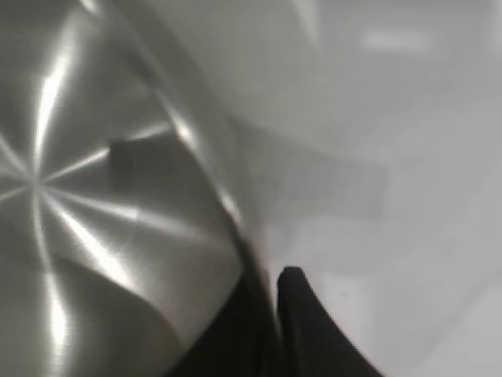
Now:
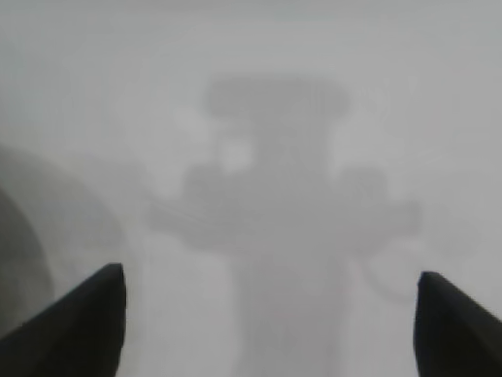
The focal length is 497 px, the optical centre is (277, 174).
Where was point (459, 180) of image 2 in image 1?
out of view
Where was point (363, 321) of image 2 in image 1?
out of view
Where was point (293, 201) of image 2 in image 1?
out of view
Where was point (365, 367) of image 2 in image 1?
out of view
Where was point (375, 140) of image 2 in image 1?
out of view
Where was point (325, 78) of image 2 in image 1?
out of view
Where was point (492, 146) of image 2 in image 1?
out of view
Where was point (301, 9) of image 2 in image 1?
out of view
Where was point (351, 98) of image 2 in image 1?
out of view
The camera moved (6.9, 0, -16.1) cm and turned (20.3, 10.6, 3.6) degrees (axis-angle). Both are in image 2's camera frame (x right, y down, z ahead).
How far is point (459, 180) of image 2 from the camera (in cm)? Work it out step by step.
In image 1: out of view, so can't triangulate
Depth by eye ≈ 29.8 cm
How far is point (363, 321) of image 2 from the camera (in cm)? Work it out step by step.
In image 1: out of view, so can't triangulate
Depth by eye ≈ 31.0 cm
